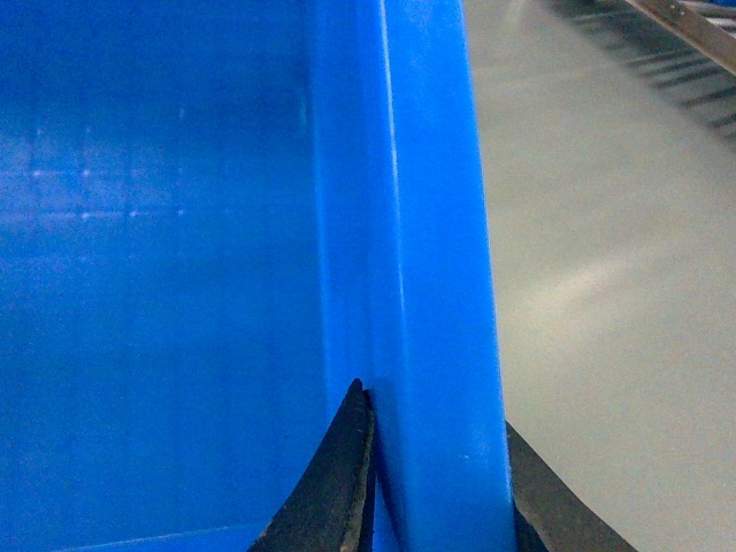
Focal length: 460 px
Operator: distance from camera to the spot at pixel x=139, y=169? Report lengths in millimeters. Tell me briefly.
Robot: 222 mm from the camera.
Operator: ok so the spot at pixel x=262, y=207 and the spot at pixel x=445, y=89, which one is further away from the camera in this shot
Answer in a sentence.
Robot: The spot at pixel x=262, y=207 sits farther back.
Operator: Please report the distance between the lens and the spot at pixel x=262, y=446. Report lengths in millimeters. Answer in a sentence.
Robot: I'd estimate 205 mm.
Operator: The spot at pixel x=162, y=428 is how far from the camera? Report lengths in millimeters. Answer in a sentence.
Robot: That's 205 mm.
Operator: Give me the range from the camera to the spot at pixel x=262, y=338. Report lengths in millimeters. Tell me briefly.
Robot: Roughly 218 mm.
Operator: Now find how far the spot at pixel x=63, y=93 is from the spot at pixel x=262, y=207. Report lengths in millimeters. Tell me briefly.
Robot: Just about 119 mm.
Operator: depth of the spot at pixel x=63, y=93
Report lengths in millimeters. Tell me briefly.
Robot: Around 235 mm.
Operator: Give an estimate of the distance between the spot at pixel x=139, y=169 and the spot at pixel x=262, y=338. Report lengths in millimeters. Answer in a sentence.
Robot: I'd say 102 mm.
